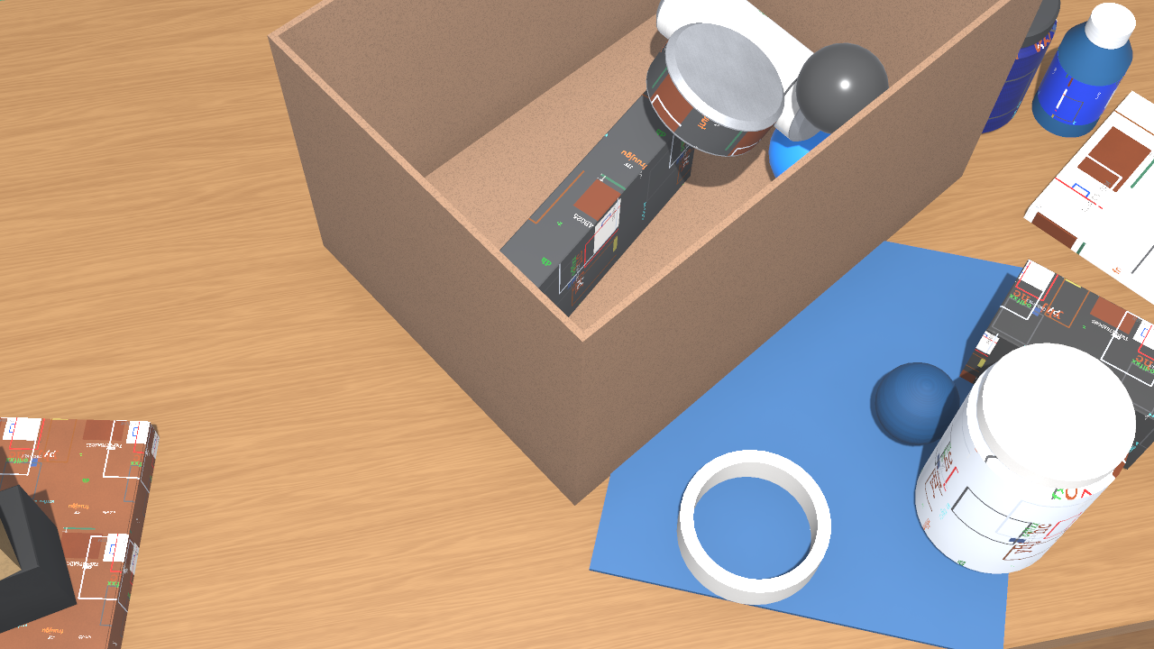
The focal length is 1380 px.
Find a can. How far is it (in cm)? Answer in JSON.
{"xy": [715, 89], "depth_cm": 84.2}
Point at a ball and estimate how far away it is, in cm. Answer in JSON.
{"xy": [917, 403], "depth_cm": 85.1}
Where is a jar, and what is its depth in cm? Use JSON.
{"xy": [1024, 457], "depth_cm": 72.7}
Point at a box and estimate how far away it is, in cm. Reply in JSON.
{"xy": [601, 206], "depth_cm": 87.3}
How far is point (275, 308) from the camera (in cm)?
93.4
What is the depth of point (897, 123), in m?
0.80
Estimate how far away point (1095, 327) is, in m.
0.86
